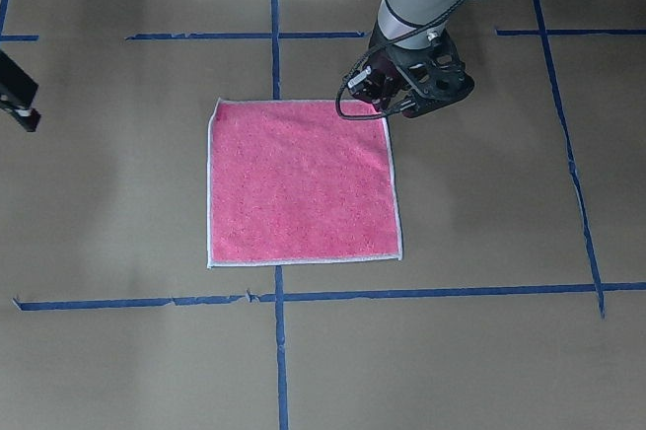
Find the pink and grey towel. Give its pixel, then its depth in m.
(289, 181), 0.894 m
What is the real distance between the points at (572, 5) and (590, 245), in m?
0.40
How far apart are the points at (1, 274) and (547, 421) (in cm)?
67.6
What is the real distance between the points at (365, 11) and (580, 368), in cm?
58.4
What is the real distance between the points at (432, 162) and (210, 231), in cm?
31.0
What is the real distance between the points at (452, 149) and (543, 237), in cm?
16.9
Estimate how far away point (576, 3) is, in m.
1.05
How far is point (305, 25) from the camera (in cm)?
100.9
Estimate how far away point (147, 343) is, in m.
0.81
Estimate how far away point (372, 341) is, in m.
0.82
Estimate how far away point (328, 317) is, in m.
0.83
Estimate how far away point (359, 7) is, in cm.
102.1
